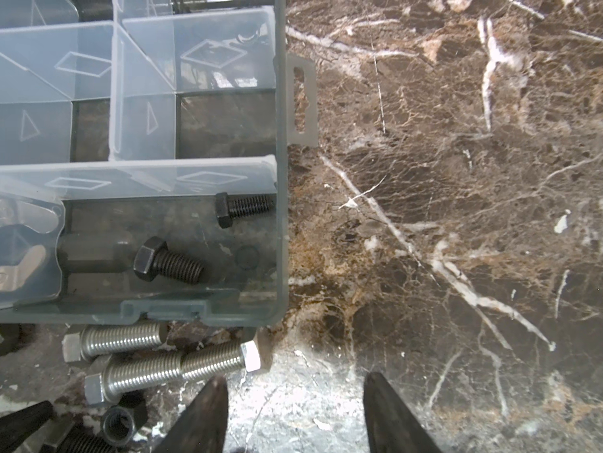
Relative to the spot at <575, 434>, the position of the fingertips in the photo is higher.
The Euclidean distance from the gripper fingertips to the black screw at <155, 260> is 4.1 inches.
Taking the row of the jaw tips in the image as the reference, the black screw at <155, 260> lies above it.
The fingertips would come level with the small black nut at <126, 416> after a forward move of 1.5 inches.
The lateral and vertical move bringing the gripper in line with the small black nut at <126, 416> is 4.0 inches to the left and 3.0 inches down.
